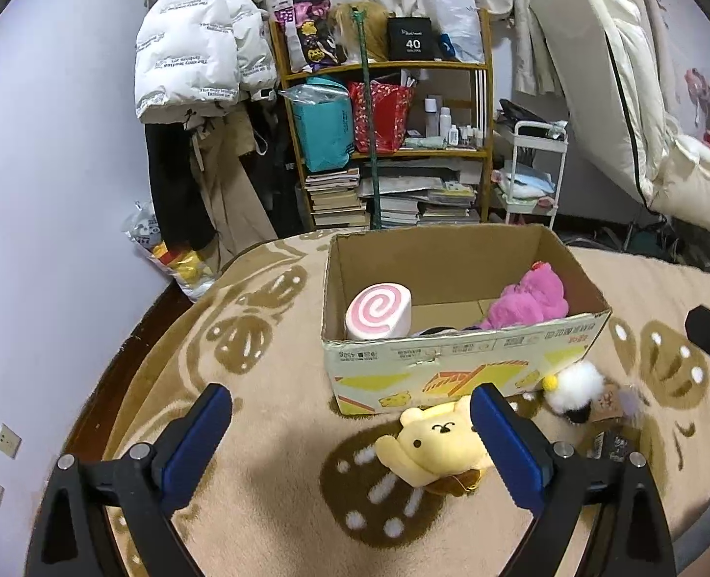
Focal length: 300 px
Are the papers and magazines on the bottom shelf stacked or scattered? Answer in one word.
Stacked
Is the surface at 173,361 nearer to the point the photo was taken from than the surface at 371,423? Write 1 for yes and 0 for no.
0
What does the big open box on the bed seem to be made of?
Cardboard
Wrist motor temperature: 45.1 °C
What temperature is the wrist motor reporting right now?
45.1 °C
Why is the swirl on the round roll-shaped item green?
It isn't green; the swirl is pink.
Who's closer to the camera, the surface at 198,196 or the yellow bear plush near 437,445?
the yellow bear plush near 437,445
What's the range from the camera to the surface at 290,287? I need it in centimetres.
44.6 cm
